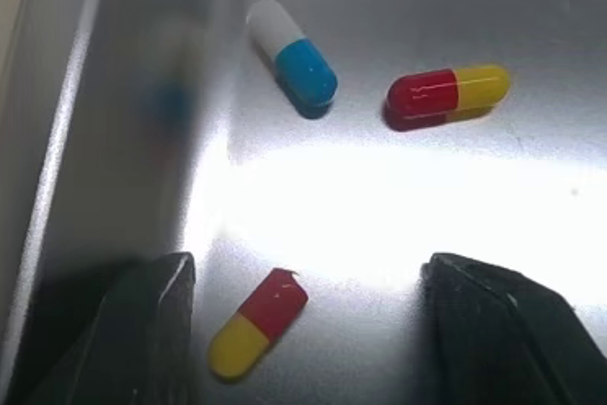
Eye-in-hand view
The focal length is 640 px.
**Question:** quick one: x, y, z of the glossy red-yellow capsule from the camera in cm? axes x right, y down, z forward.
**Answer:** (2.8, -2.0, 10.5)

